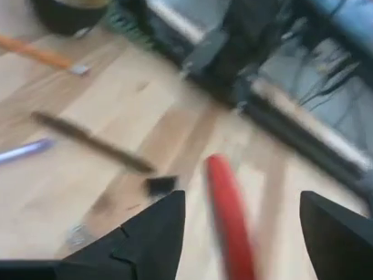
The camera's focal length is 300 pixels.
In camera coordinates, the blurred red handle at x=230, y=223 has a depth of 12.0 cm.
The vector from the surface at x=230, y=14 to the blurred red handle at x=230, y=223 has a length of 38.5 cm.
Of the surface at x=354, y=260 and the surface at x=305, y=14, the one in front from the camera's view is the surface at x=354, y=260.
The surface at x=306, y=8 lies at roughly 83.5 cm from the camera.
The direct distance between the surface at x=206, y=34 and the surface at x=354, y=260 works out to 59.8 cm.
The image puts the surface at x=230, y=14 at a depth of 43.4 cm.
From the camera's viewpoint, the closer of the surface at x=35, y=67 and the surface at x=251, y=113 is the surface at x=35, y=67.
